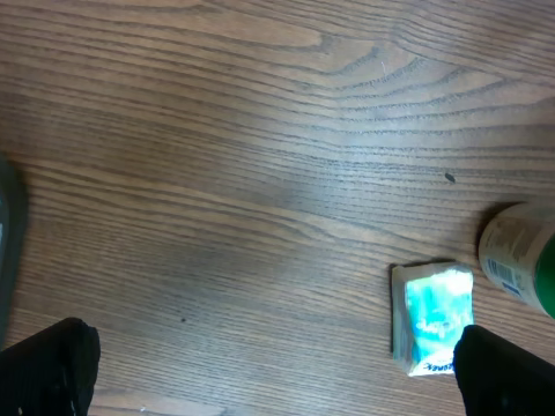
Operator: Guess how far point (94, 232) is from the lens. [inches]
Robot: Roughly 10.4 in
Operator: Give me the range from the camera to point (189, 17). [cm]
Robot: Roughly 24.7 cm
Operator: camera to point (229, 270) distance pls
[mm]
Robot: Roughly 272 mm
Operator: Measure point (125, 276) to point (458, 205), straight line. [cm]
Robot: Roughly 24.7 cm
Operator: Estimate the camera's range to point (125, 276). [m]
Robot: Roughly 0.270 m
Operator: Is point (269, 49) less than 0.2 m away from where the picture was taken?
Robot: No
